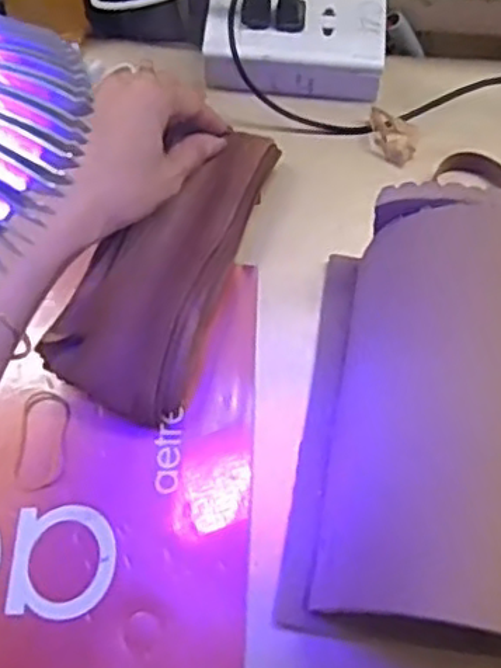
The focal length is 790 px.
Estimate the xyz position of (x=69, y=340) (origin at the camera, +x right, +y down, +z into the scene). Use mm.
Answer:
(-95, 2, 433)

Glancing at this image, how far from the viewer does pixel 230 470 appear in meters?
0.452

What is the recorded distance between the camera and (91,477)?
1.495ft

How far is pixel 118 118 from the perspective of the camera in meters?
0.402

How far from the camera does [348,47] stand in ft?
1.658

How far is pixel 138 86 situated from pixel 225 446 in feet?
0.667

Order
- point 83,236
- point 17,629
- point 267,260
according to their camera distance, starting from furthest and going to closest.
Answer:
point 267,260 > point 17,629 > point 83,236

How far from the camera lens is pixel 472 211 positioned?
37.8cm

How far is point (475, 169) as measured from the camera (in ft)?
1.629

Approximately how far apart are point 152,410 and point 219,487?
0.187 feet

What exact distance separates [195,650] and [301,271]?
216 mm

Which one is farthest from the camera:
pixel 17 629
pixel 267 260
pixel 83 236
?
pixel 267 260

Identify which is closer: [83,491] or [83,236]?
[83,236]

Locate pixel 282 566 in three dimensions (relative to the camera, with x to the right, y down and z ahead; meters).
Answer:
(0.018, 0.121, 0.433)

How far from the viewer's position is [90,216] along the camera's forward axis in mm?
394

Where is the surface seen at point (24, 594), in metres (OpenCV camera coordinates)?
(-0.115, 0.132, 0.437)

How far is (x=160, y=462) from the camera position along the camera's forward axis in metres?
0.455

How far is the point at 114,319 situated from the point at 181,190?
3.46 inches

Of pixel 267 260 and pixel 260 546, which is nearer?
pixel 260 546

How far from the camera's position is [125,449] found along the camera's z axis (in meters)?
0.458

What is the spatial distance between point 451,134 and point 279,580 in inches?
11.92

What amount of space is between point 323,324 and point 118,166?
155mm
